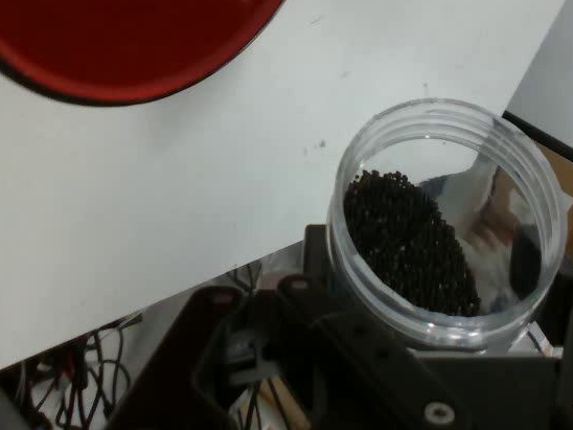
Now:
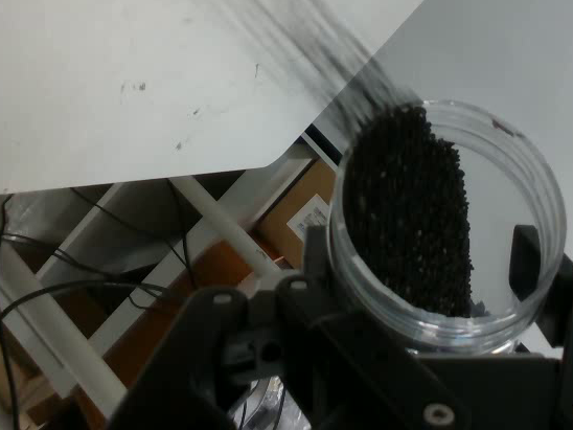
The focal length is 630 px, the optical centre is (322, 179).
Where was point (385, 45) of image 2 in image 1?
[566, 2]
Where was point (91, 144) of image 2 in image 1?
[294, 207]
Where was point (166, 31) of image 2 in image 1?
[327, 91]
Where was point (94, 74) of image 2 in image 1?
[277, 150]
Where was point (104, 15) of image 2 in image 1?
[269, 100]
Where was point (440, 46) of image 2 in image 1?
out of view
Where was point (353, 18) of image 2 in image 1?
[513, 1]
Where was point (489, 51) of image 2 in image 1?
out of view
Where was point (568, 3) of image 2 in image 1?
out of view
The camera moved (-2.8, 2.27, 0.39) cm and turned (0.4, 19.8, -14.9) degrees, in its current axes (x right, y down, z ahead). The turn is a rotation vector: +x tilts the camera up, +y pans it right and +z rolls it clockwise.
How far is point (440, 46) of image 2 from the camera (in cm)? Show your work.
In image 1: out of view, so can't triangulate
Depth by eye ≈ 114.4 cm
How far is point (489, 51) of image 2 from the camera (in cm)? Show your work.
In image 1: out of view, so can't triangulate
Depth by eye ≈ 110.7 cm
